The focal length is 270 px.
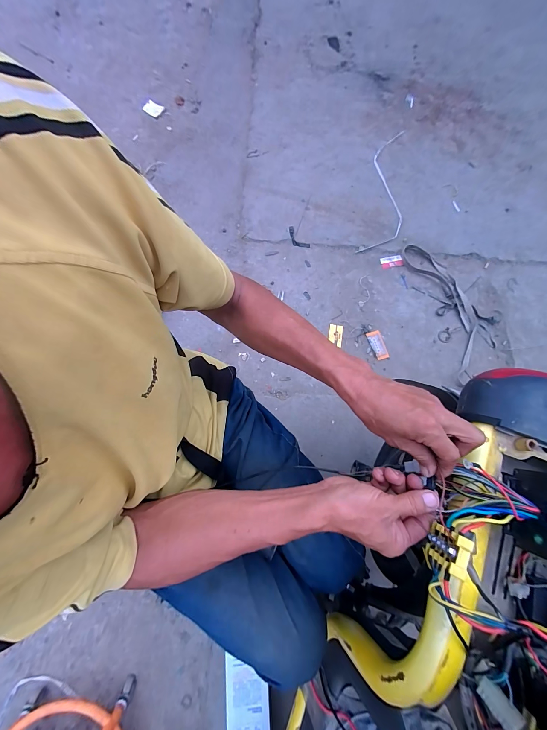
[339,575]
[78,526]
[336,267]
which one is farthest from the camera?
[336,267]

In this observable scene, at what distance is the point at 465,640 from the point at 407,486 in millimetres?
152

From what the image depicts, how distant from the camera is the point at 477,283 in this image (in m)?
1.05

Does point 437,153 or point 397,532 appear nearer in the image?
point 397,532

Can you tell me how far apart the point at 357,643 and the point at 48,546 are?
0.46 meters

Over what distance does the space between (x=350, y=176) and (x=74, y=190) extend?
1.29 m

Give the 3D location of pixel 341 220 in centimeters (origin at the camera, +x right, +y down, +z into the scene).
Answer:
(27.9, -59.6, 110.8)

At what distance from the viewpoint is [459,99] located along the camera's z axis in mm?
1288

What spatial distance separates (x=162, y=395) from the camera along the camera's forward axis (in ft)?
0.96

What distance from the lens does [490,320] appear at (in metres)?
1.01

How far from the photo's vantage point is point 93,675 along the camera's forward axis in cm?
70.3

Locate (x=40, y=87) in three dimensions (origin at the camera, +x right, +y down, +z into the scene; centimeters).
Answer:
(-13.8, -16.5, 15.9)

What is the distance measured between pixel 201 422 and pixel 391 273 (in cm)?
96.7

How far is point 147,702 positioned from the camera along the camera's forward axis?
26.78 inches

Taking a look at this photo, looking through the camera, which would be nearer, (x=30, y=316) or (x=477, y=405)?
(x=30, y=316)

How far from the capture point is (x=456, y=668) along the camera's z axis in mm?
284

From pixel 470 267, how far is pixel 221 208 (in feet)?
3.37

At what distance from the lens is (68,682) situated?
69.0 cm

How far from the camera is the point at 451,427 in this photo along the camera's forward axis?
0.973 ft

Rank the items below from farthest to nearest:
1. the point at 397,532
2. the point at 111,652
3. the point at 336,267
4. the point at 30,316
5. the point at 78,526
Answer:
the point at 336,267 → the point at 111,652 → the point at 397,532 → the point at 78,526 → the point at 30,316

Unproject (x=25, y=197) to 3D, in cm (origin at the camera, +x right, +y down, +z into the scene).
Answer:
(-14.4, -9.8, 15.6)

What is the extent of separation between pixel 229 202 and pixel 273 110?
1.783 feet
